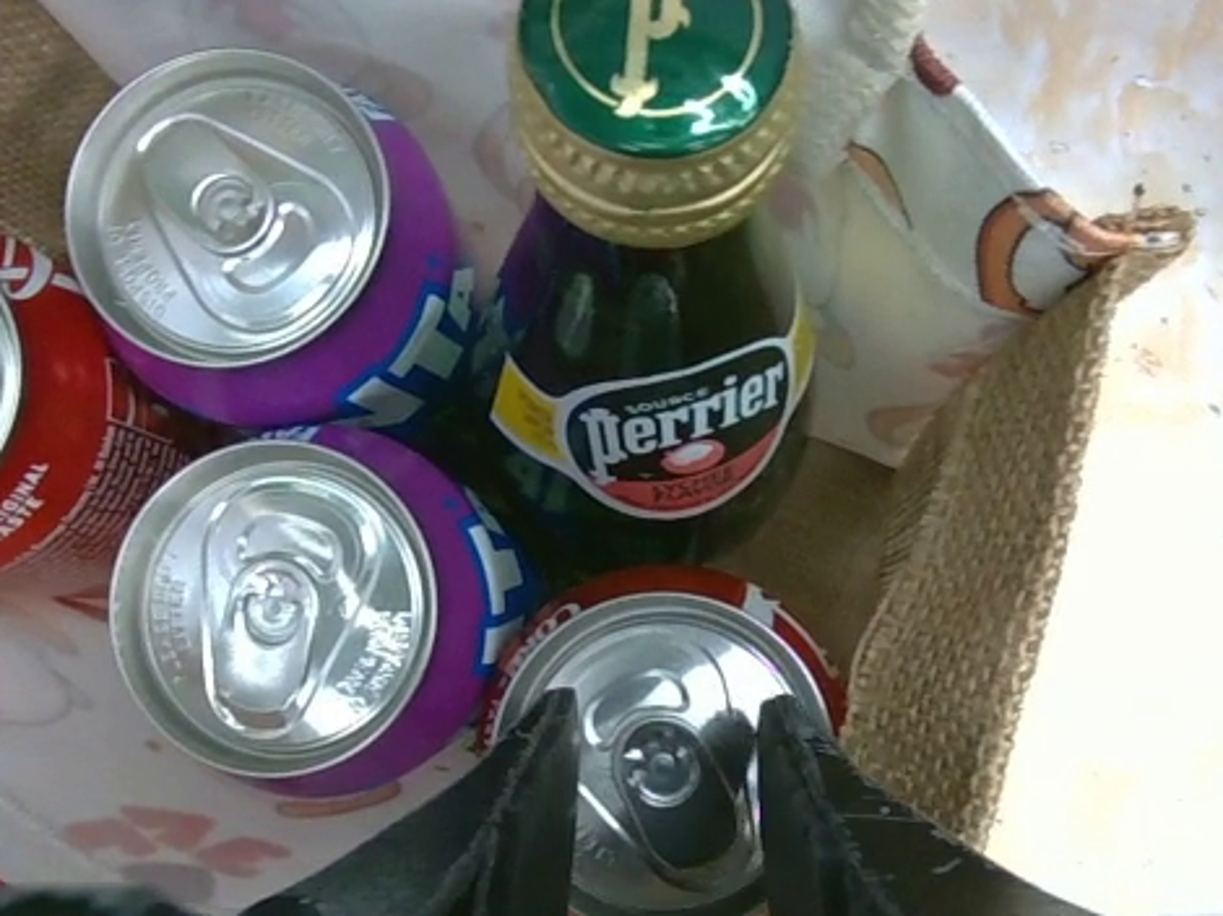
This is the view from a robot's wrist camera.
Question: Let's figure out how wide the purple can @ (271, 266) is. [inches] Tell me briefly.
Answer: The real-world width of the purple can @ (271, 266) is close to 2.5 inches.

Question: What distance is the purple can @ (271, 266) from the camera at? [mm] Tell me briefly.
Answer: The purple can @ (271, 266) is at a depth of 164 millimetres.

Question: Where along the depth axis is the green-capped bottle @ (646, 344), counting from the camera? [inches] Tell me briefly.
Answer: From the lens, the green-capped bottle @ (646, 344) is about 5.0 inches away.

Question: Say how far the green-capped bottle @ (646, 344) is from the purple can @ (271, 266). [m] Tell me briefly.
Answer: distance from the green-capped bottle @ (646, 344) to the purple can @ (271, 266) is roughly 0.074 metres

